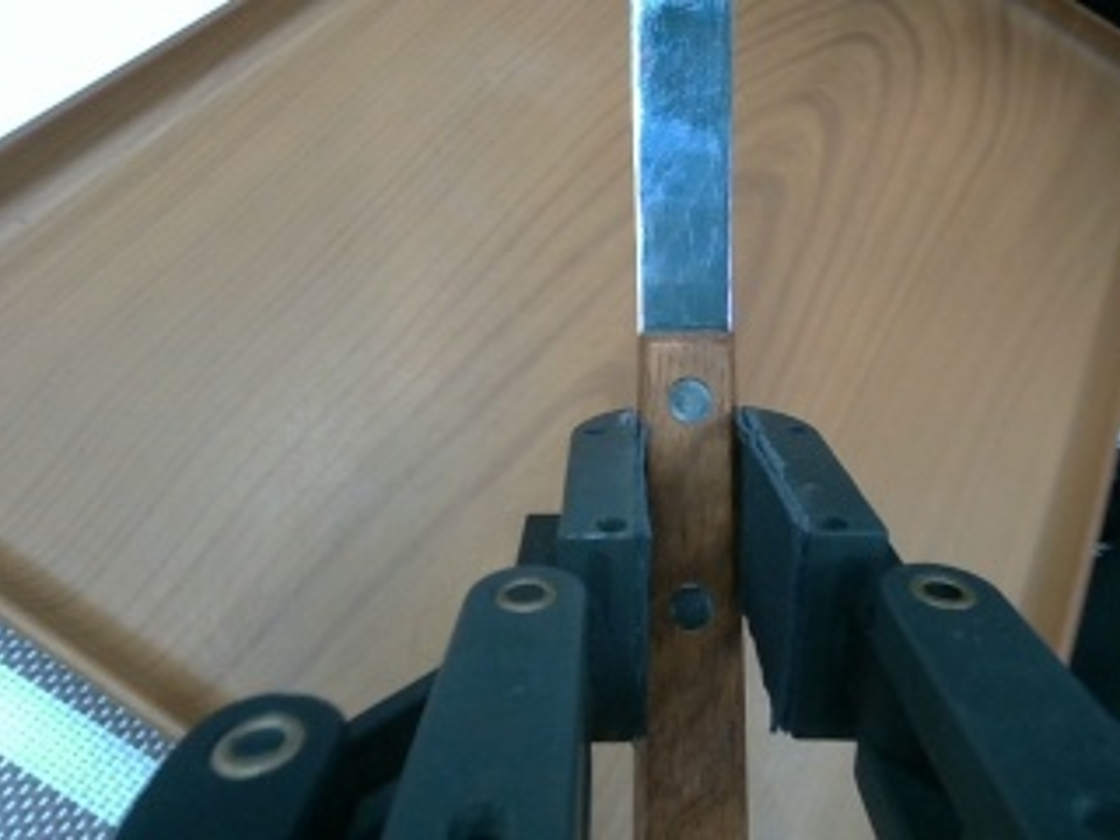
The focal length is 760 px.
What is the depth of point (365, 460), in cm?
17.2
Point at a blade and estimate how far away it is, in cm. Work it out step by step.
Pixel: (670, 299)
Edges: (638, 166), (729, 166)
Span in the image = 729 - 638 = 91 px
Physical span ~ 1.2 cm
Depth = focal length * physical span / span in the image = 760 * 1.2 / 91 = 10.0 cm
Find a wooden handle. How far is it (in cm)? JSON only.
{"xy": [691, 750], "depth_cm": 9.1}
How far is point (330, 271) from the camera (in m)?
0.191
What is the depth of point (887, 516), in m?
0.199
